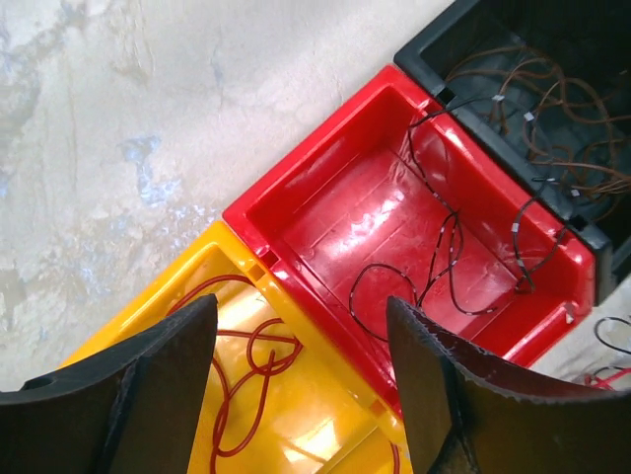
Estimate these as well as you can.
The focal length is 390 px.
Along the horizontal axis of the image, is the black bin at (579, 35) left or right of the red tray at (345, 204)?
Right
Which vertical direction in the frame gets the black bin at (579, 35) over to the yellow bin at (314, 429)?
Down
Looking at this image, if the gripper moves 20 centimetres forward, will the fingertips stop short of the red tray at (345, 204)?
No
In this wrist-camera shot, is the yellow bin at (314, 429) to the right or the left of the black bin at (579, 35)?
Left
